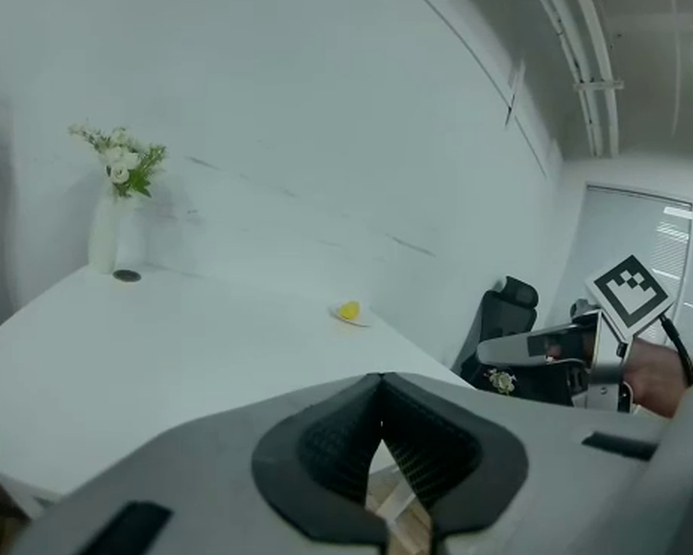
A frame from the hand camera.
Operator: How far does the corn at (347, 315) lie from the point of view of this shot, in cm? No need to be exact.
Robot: ~74 centimetres
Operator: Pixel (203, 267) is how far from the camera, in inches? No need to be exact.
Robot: ~25 inches
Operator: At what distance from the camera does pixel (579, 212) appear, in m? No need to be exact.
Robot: ~1.61 metres
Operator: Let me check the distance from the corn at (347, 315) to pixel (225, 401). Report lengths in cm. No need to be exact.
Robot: ~48 centimetres
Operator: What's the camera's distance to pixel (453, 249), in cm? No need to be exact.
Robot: ~115 centimetres
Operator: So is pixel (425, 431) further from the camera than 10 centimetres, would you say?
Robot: no
